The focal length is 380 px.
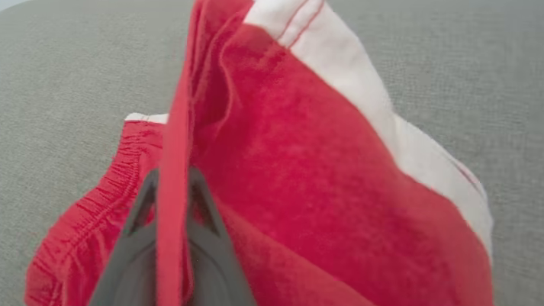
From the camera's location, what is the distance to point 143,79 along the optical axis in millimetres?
317

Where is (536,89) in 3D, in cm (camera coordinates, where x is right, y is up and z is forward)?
(14.3, 3.4, 23.9)

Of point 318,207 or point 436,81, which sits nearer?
point 318,207

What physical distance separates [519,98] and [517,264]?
102mm

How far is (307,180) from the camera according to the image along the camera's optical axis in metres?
0.132

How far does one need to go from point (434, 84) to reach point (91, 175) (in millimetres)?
229

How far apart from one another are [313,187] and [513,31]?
8.80 inches

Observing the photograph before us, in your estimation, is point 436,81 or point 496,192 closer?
point 496,192

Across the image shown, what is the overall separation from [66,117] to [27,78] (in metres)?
0.127

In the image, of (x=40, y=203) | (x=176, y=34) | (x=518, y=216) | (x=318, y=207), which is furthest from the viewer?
(x=176, y=34)

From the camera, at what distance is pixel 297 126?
0.439ft

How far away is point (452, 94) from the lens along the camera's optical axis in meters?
0.246

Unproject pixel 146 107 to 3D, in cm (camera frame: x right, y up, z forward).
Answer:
(-9.8, 3.7, 28.7)

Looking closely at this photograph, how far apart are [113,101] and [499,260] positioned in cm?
27.6

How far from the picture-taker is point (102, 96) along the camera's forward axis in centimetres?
31.1

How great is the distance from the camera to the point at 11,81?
0.377 m

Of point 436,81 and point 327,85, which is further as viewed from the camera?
point 436,81

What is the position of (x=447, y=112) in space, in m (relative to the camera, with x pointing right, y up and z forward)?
(0.096, 0.022, 0.236)

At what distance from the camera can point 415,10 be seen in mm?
322

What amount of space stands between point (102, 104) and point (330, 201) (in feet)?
0.799

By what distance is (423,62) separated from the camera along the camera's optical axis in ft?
0.891

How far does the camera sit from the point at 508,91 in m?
0.241

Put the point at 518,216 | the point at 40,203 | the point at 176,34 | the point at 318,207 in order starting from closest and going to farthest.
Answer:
the point at 318,207 → the point at 518,216 → the point at 40,203 → the point at 176,34
